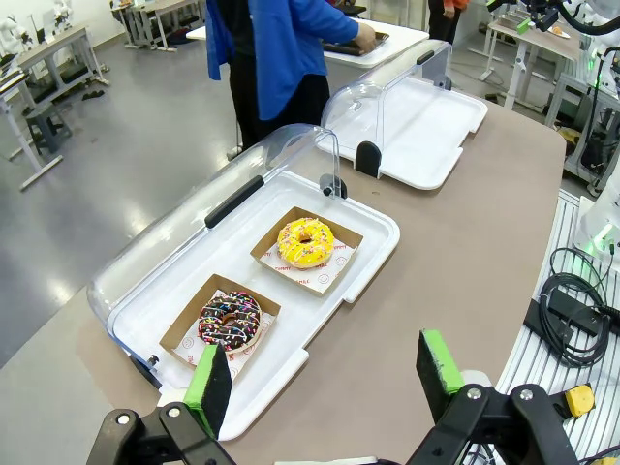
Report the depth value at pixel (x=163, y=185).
About 2018 mm.

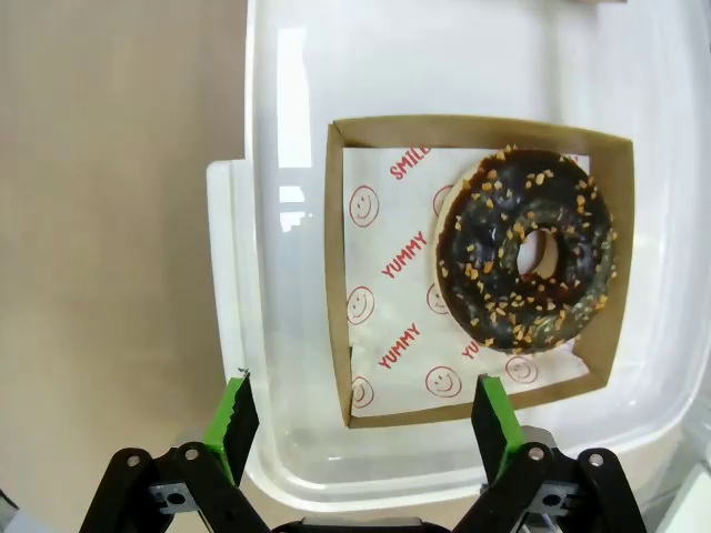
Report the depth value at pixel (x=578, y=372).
About 194 mm.

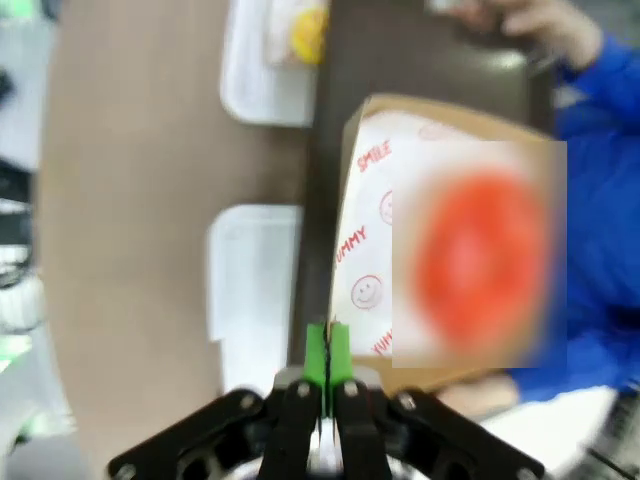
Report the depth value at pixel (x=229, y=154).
About 455 mm.

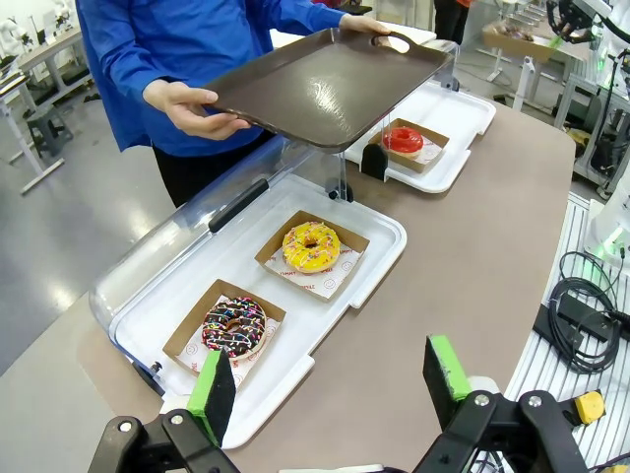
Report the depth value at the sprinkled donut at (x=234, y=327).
About 474 mm.

